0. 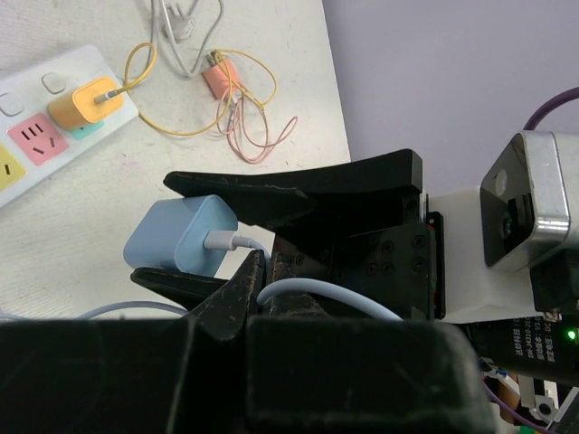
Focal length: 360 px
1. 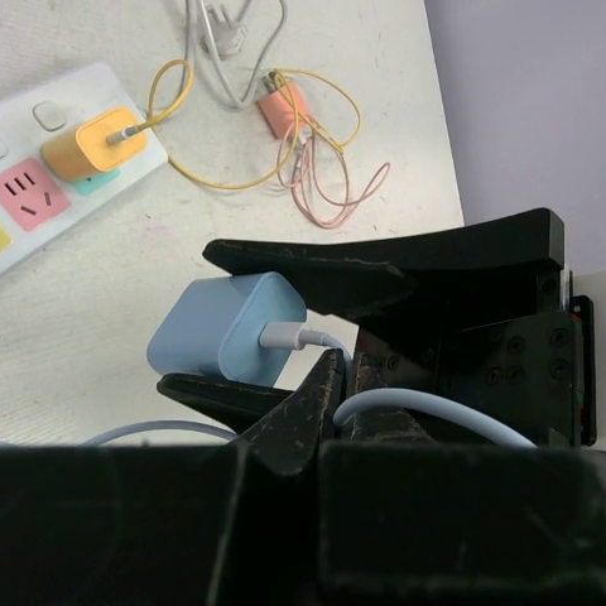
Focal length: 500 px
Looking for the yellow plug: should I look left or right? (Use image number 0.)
left
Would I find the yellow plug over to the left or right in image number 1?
left
